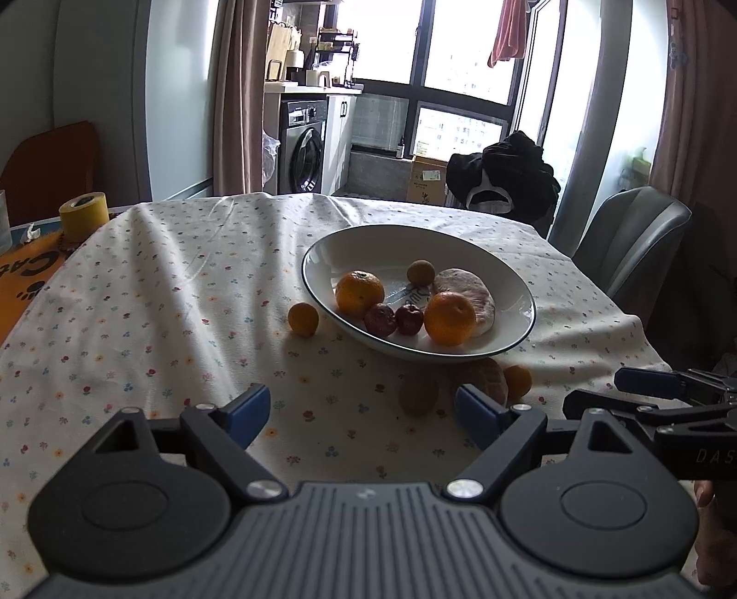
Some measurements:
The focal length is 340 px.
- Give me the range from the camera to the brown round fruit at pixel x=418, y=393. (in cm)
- Roughly 21.7 centimeters from the viewpoint.
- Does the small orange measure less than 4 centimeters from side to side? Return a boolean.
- True
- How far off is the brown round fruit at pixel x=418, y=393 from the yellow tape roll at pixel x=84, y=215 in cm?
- I get 48.7 centimeters.
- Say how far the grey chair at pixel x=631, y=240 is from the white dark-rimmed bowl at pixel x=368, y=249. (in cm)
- My estimate is 107.6 centimeters.
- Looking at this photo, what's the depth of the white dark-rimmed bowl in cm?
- The depth is 35.5 centimeters.
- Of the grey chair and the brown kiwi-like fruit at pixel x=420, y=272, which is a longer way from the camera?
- That would be the grey chair.
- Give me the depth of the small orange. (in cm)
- 26.5 centimeters.
